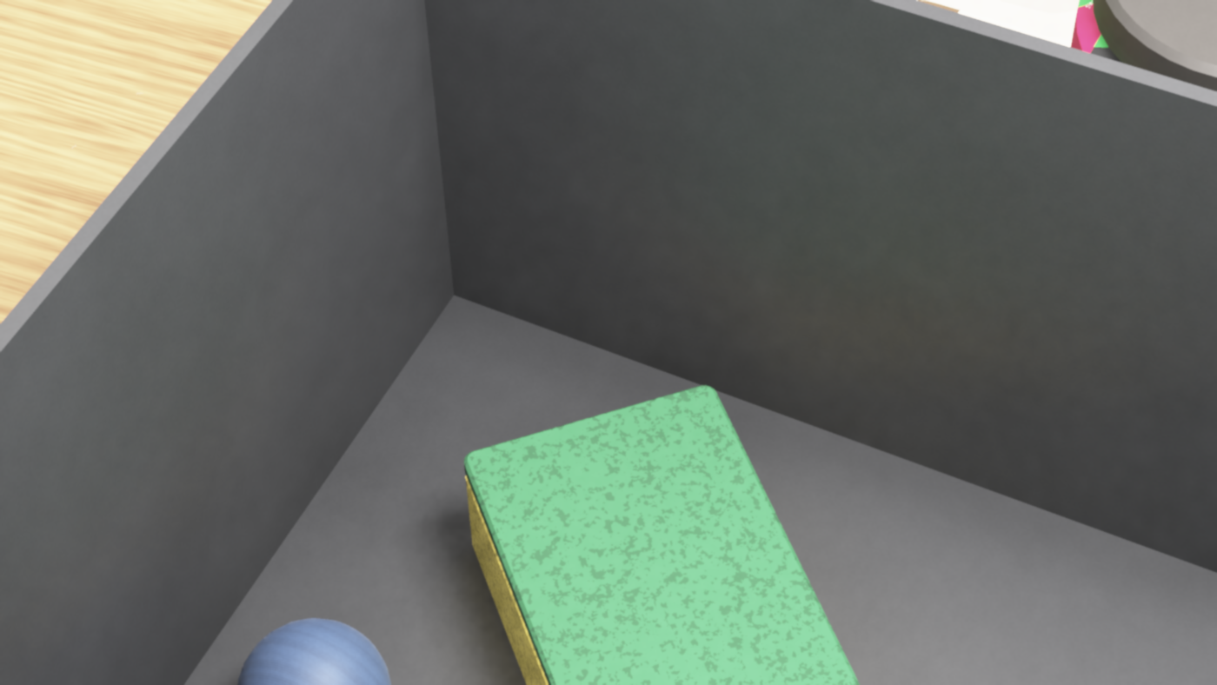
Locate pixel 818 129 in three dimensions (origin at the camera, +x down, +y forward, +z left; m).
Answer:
(-0.054, 0.616, -0.053)

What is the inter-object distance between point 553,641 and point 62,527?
12.7 cm

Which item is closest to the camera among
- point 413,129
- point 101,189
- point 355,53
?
point 355,53

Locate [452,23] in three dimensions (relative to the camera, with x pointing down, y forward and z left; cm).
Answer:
(-8.5, 65.0, 4.2)

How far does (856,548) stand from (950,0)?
53.70 inches

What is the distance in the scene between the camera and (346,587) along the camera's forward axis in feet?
2.21

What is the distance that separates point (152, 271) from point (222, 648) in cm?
14.1

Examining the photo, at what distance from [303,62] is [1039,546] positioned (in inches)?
9.65

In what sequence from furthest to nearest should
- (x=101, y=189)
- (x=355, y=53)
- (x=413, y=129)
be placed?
1. (x=101, y=189)
2. (x=413, y=129)
3. (x=355, y=53)

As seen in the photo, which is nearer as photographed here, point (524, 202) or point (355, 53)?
point (355, 53)

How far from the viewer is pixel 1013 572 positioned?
0.67m

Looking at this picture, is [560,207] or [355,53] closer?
[355,53]

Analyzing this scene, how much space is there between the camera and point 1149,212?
58.4cm

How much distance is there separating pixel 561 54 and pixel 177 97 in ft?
0.68

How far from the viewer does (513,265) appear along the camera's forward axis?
2.348ft

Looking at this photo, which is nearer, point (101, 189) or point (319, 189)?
point (319, 189)

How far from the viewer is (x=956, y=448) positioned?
68.3 cm

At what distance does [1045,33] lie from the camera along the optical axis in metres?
1.96

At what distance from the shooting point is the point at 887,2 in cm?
57.5

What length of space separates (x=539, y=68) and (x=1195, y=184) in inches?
6.98

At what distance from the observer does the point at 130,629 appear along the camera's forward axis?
61.2 centimetres

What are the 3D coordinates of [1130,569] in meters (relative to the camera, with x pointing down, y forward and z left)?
(0.063, 0.672, -0.144)

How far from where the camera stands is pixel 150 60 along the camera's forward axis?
81.3 cm
